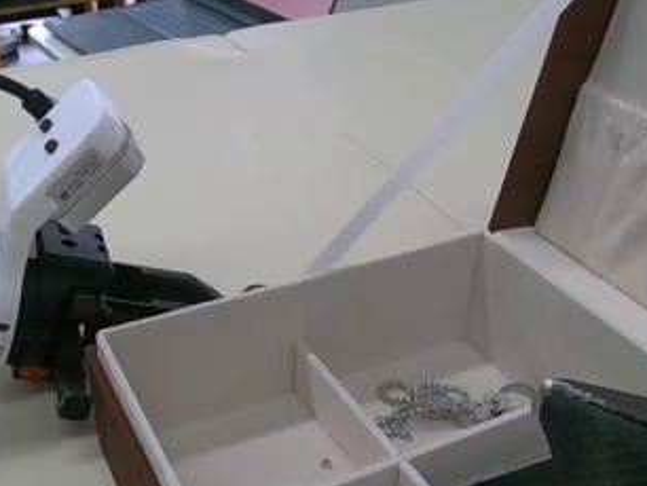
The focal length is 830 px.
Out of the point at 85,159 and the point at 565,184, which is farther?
the point at 565,184

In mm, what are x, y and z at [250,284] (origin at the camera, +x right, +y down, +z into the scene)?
(-36, 21, 401)

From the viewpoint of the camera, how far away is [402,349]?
337mm

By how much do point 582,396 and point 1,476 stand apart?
24.9 cm

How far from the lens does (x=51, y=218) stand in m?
0.288

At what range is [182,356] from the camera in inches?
11.34

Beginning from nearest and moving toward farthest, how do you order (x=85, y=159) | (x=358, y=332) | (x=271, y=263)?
(x=85, y=159)
(x=358, y=332)
(x=271, y=263)

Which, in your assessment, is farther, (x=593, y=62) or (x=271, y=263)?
(x=271, y=263)

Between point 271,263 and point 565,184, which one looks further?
point 271,263

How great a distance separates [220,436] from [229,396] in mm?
16

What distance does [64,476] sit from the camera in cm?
28.9

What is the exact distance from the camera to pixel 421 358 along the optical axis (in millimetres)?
341

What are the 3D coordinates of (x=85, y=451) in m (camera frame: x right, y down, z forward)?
(-0.091, 0.080, 0.301)

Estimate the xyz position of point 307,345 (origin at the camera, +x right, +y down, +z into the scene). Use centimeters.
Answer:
(-0.6, 3.9, 31.3)

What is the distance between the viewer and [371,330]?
1.065 ft

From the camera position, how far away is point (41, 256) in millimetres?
295

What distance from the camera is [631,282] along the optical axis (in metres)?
0.307

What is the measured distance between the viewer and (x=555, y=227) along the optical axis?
0.335 meters

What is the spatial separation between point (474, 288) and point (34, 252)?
172mm

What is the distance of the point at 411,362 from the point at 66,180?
0.154m

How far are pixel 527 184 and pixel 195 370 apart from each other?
0.487ft

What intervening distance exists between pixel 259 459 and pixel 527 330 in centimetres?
11.1

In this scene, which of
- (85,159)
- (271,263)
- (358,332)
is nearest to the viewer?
(85,159)
